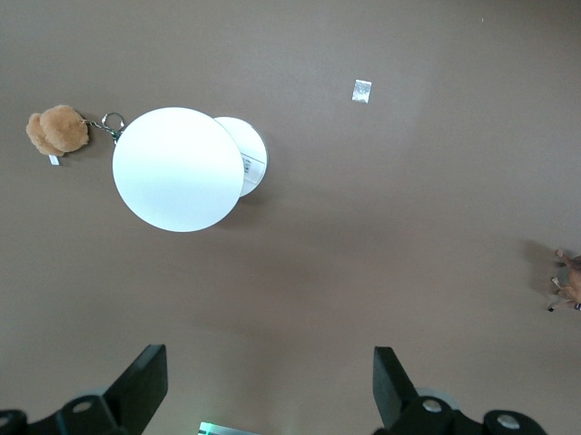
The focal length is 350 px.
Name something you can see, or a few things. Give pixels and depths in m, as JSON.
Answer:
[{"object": "brown plush bear", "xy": [57, 130], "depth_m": 0.481}, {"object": "white round-headed stand", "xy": [177, 170], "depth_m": 0.323}]

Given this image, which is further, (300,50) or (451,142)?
(451,142)

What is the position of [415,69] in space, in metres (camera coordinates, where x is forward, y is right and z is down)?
(0.510, 0.178, -0.222)

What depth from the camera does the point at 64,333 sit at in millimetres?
606

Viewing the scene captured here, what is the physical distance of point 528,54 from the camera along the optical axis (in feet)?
1.667

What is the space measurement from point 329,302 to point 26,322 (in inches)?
20.50

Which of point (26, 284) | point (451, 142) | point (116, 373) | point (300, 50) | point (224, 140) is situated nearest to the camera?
point (224, 140)

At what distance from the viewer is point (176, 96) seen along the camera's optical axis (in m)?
0.513

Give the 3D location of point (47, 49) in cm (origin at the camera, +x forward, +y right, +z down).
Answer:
(49.4, -34.8, -24.4)

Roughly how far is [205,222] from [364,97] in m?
0.317

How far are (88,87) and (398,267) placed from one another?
0.554 m

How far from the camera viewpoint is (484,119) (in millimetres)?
530

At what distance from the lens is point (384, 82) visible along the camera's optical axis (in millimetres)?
514

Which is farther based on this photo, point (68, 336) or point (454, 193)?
point (68, 336)

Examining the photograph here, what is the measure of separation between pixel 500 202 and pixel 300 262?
33.8cm

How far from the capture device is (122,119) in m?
0.518

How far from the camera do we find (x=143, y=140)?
12.15 inches

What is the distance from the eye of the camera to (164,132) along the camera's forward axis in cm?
31.0
